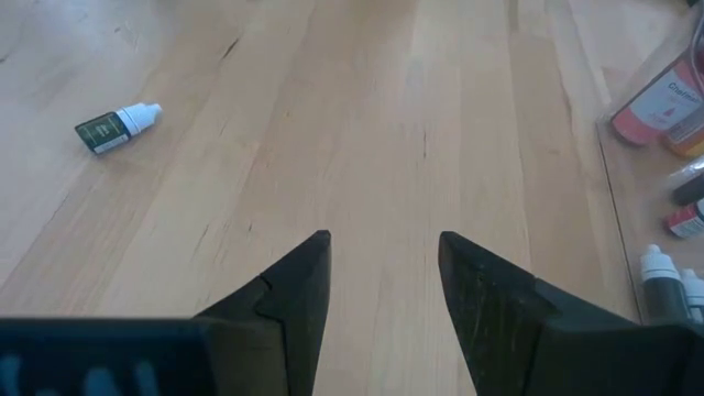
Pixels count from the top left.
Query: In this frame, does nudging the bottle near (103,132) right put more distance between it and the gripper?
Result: No.
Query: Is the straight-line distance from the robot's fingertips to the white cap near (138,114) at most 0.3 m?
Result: Yes.
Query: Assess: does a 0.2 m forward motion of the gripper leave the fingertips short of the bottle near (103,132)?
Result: No.
